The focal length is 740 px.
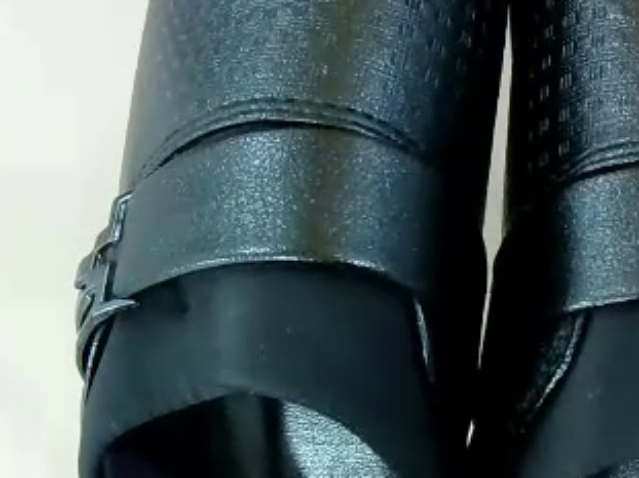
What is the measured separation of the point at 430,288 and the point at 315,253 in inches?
0.74

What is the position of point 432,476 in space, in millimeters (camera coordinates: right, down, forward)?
(15, 33, 99)

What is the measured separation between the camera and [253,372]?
0.316 ft

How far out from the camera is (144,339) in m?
0.106

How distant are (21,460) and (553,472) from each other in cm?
37.5

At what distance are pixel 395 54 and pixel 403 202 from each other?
0.025m

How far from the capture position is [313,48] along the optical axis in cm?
11.4

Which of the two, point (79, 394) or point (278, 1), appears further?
point (79, 394)

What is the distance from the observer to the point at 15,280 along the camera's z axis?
1.264 feet

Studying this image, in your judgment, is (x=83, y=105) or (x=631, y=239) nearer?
(x=631, y=239)

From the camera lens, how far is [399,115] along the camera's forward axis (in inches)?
4.47

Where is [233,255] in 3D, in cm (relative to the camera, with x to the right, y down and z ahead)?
(-1.2, 0.2, 10.3)

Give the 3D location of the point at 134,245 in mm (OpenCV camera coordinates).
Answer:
(-29, 1, 114)

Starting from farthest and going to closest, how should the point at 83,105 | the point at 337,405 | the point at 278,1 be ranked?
the point at 83,105 → the point at 278,1 → the point at 337,405

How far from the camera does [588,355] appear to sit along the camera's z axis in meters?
0.095

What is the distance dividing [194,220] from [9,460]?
354 mm

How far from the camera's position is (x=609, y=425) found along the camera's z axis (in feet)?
0.291

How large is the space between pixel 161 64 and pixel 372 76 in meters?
0.039

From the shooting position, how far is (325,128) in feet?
0.362

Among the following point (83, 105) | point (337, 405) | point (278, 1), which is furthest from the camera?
point (83, 105)

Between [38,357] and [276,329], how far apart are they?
0.324 meters

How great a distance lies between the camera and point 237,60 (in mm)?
117
